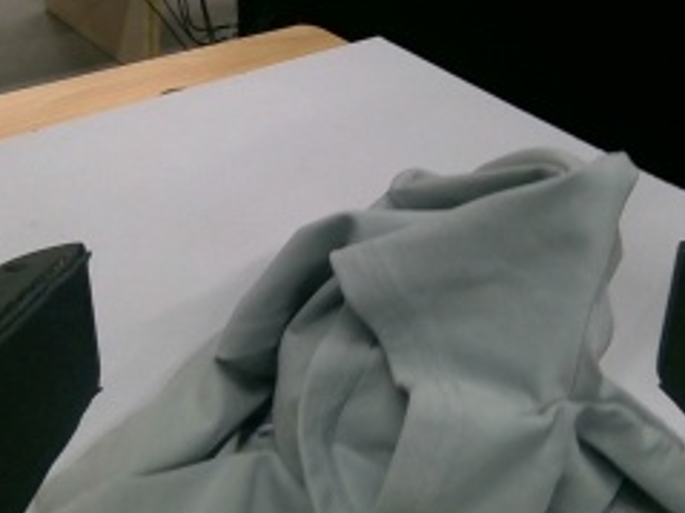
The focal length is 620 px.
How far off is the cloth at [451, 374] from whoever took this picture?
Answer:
20.9 centimeters
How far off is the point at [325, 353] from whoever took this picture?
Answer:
22.5 centimeters
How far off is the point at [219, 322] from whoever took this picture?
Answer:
33.7 centimeters
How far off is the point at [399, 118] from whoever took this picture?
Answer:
55.5 centimeters
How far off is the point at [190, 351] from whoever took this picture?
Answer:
31.9 centimeters
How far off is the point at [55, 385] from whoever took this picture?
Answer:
8.0 centimeters
